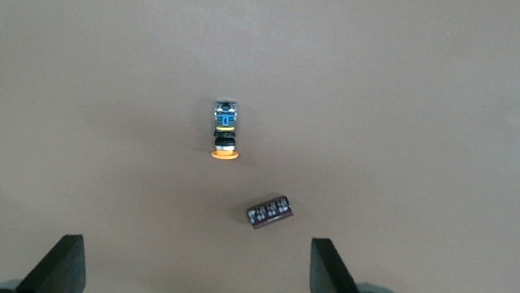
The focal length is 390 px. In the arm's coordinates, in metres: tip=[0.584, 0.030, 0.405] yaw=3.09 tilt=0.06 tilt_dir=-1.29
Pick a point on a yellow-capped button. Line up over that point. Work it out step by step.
Yellow-capped button: at (224, 133)
Going straight down, the gripper lands at: (221, 132)
Error right in the image ~ 0.005 m
Error up in the image ~ -0.001 m
Image right, in the arm's axes = (cos(yaw), sin(yaw)) = (cos(3.09), sin(3.09)) = (-0.999, 0.052)
Image up, in the arm's axes = (-sin(yaw), cos(yaw)) = (-0.052, -0.999)
Move = error right * image right + error up * image up = 0.005 * (-0.999, 0.052) + (-0.001) * (-0.052, -0.999) = (-0.005, 0.001) m
New position = tip + move = (0.584, 0.030) + (-0.005, 0.001) = (0.579, 0.031) m
Distance to move = sqrt((-0.005)**2 + 0.001**2) = 0.005 m
Lined up before moving (within 0.02 m)? 0.005 < 0.02, so yes
